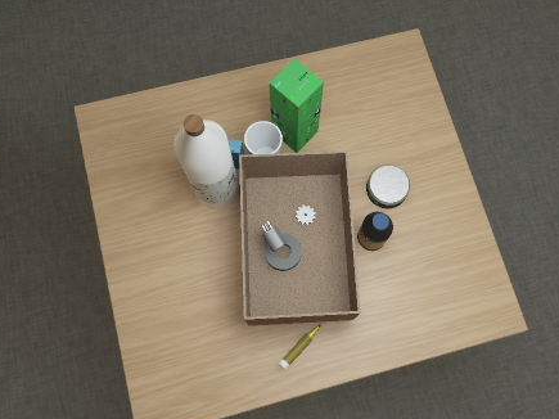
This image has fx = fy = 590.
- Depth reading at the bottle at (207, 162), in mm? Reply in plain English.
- Close to 950 mm.
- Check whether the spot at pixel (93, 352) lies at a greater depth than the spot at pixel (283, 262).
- yes
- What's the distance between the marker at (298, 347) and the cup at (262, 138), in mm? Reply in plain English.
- roughly 417 mm
